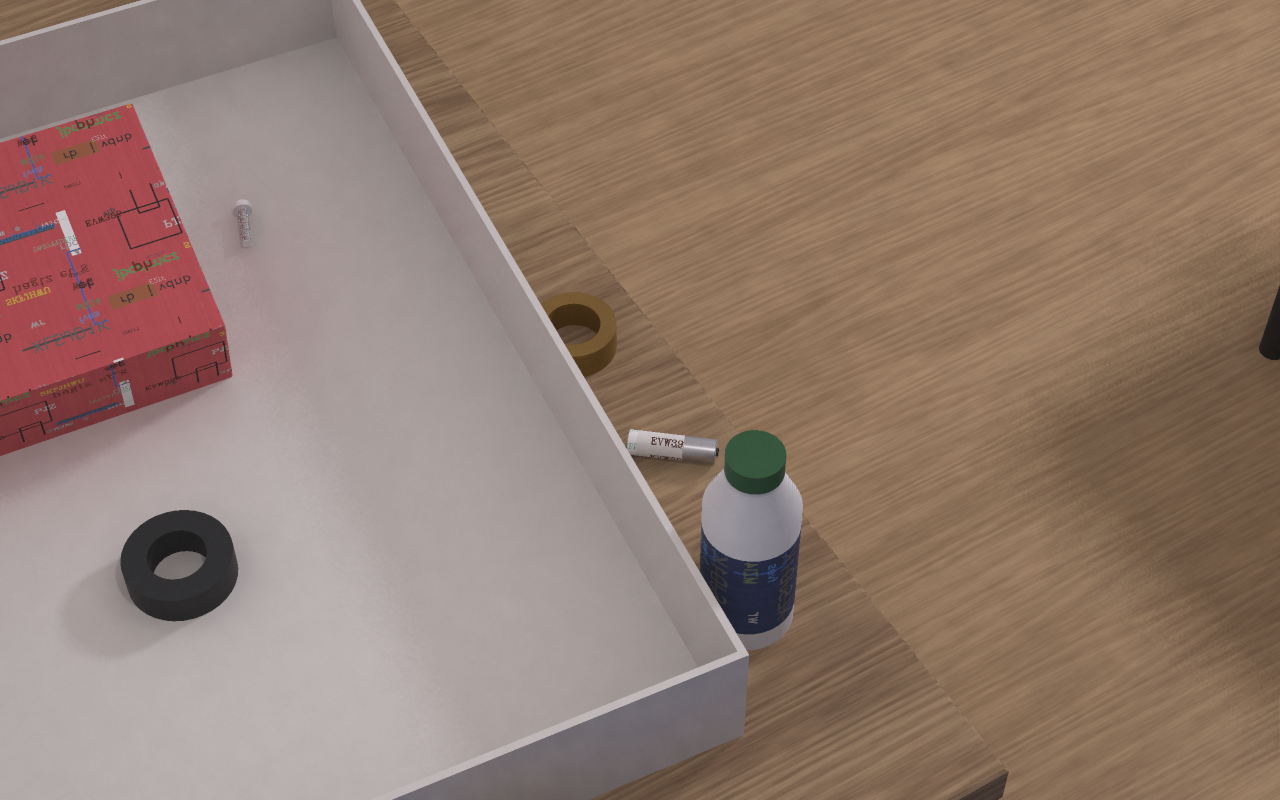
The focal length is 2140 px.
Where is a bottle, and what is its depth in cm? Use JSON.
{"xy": [752, 538], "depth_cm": 105.7}
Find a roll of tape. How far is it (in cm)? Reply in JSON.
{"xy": [188, 589], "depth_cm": 113.0}
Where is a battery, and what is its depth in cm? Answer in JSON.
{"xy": [672, 446], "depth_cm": 120.2}
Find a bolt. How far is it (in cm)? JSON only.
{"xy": [243, 214], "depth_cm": 132.2}
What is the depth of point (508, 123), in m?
2.47
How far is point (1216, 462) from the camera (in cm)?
214.9
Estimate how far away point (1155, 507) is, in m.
2.11
